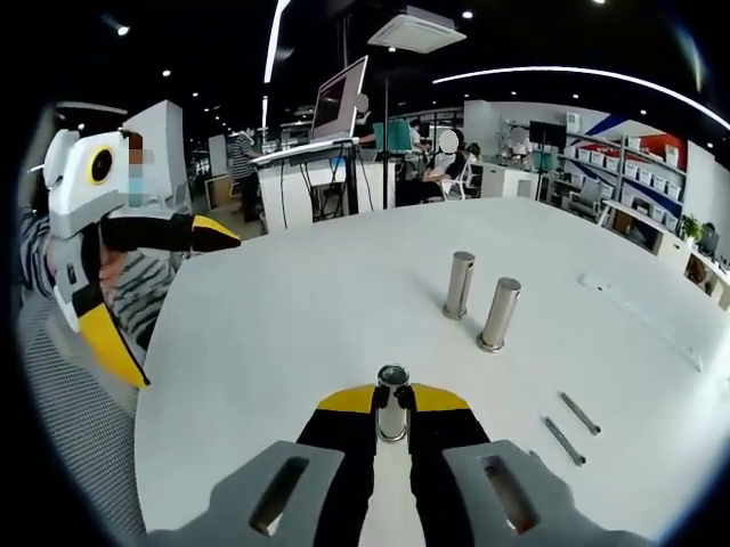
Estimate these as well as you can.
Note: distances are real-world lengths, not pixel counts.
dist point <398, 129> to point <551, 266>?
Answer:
about 160.5 cm
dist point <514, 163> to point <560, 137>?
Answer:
about 118.4 cm
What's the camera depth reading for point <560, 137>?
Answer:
about 229.0 cm
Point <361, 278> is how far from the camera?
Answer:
about 30.0 cm
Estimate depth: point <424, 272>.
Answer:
about 30.9 cm
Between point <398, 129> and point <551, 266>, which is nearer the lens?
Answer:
point <551, 266>
